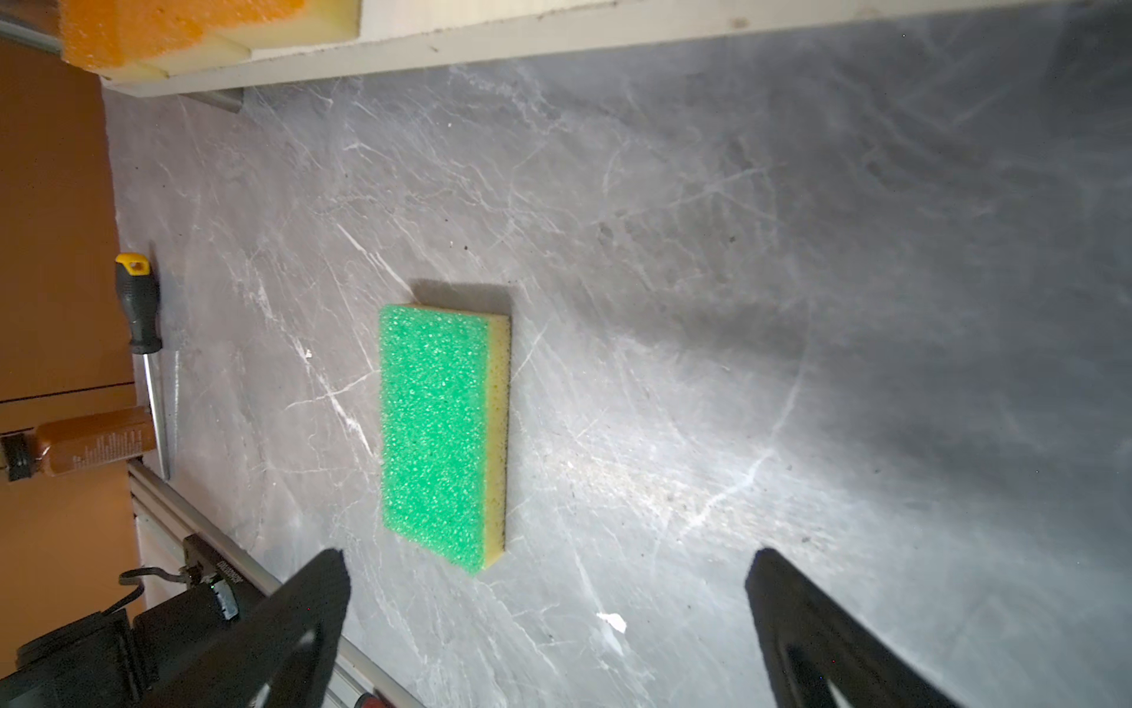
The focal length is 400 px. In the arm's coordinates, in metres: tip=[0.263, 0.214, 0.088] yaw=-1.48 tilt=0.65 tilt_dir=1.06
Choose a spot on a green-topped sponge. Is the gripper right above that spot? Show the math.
Green-topped sponge: at (446, 350)
Spot straight below the gripper: (649, 458)
Error right in the picture ≈ -0.089 m
Error up in the picture ≈ 0.036 m
Picture right, in the arm's axes = (cos(yaw), sin(yaw)) = (cos(-1.48), sin(-1.48)) = (0.091, -0.996)
Picture up, in the arm's axes = (-sin(yaw), cos(yaw)) = (0.996, 0.091)
Move = error right · picture right + error up · picture up = -0.089 · (0.091, -0.996) + 0.036 · (0.996, 0.091) = (0.028, 0.092) m
Target = tip + move = (0.263, 0.214) + (0.028, 0.092) = (0.291, 0.306) m
Distance to move = √(0.028² + 0.092²) = 0.096 m
Lined up (within 0.02 m)? 0.096 ≥ 0.02, so no
